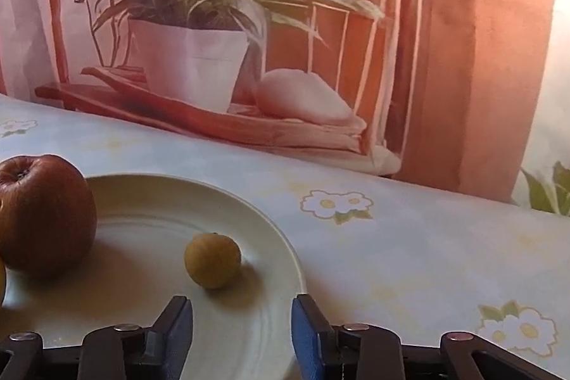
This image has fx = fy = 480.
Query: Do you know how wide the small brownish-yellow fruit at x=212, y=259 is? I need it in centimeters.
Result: That'd be about 2.6 cm.
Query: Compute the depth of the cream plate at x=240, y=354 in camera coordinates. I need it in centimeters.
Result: It's about 18.8 cm away.
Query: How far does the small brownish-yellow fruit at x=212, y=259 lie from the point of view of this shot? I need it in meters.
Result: 0.211 m or so.
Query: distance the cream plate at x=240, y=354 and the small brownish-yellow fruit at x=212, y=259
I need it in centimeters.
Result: 4.5 cm
